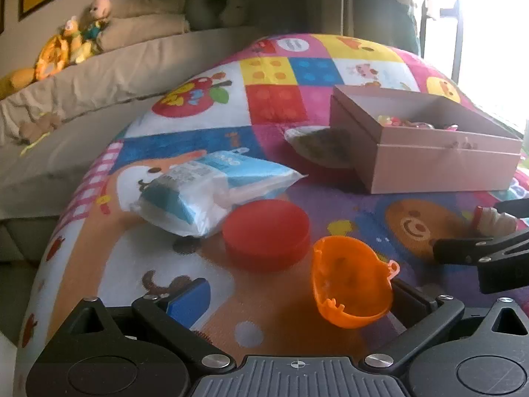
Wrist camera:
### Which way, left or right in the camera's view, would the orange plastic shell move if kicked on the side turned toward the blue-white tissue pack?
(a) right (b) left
(a) right

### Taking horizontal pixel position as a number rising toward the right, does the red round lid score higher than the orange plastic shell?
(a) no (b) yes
(a) no

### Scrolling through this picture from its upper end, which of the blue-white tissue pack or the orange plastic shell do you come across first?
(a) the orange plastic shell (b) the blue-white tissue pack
(b) the blue-white tissue pack

